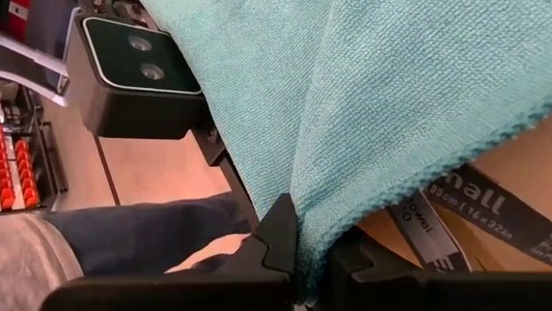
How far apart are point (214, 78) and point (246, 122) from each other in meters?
0.029

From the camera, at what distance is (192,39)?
0.152m

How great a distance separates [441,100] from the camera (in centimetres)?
8.2

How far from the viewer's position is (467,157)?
7.3 centimetres

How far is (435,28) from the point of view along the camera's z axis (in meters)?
0.082

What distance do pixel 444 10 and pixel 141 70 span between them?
120 millimetres

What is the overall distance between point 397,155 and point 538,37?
0.130 ft

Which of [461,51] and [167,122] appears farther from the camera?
[167,122]

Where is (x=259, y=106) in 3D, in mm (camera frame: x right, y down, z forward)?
(-7, -19, 126)

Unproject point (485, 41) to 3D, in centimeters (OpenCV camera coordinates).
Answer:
(5.1, -2.8, 7.7)

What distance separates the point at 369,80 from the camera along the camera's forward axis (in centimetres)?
8.8

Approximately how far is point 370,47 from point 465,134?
1.35 inches

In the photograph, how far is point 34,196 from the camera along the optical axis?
2776 millimetres

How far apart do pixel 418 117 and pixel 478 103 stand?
1.4cm

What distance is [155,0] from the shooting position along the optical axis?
0.563 feet

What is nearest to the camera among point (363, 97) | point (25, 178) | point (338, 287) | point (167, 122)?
point (338, 287)

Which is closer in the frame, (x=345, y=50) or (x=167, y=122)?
(x=345, y=50)

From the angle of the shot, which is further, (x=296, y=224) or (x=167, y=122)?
(x=167, y=122)

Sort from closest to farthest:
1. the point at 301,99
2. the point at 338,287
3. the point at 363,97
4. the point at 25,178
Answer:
1. the point at 338,287
2. the point at 363,97
3. the point at 301,99
4. the point at 25,178

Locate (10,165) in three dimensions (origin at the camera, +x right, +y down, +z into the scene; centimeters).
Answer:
(-250.2, 9.5, 287.9)

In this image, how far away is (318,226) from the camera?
81 millimetres

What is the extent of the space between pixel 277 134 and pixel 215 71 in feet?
0.153

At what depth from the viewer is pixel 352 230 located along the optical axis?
7.8 cm
